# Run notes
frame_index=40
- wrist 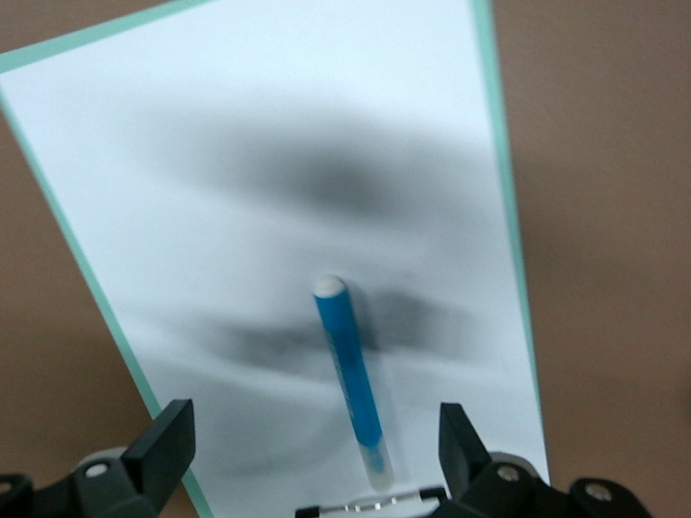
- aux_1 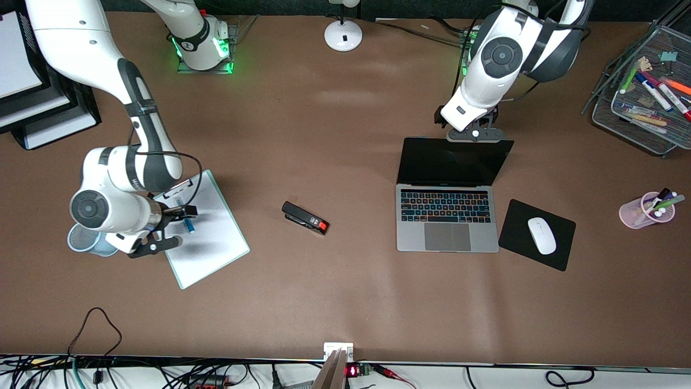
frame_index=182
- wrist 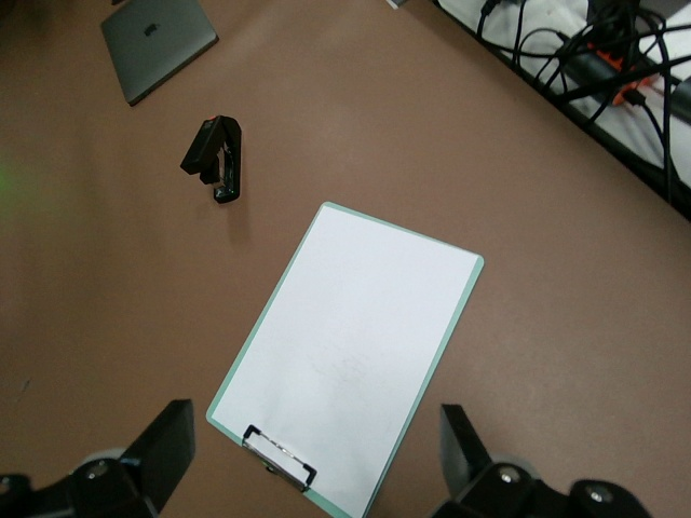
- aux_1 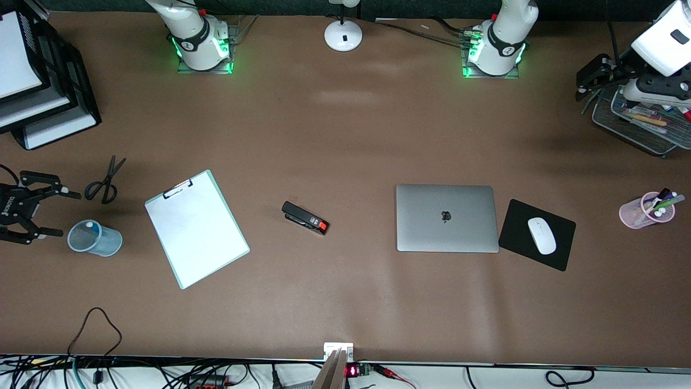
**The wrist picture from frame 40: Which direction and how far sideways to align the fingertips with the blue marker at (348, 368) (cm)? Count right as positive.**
1

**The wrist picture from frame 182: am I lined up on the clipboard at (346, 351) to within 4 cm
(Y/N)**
N

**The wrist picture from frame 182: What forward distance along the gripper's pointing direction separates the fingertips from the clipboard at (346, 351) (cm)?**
30

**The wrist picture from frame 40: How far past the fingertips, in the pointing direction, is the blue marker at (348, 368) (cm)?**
6

